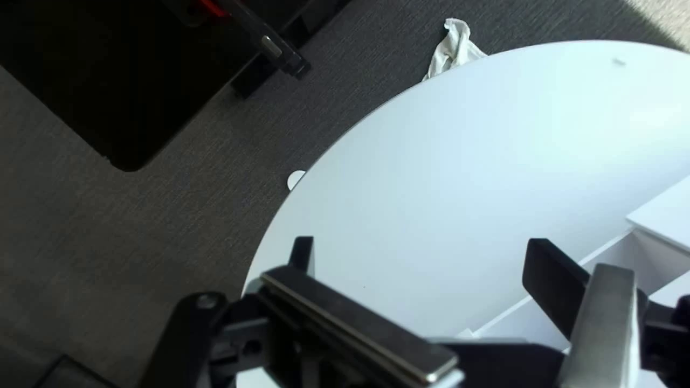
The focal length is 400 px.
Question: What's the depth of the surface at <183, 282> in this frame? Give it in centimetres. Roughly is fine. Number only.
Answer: 143

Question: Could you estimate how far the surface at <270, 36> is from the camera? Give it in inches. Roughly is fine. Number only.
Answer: 12

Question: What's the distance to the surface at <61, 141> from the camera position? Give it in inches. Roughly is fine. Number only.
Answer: 50

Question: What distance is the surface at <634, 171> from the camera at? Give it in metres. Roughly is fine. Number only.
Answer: 0.55

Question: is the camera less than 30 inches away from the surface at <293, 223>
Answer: yes

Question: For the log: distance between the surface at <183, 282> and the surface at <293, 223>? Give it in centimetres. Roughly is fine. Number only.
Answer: 105

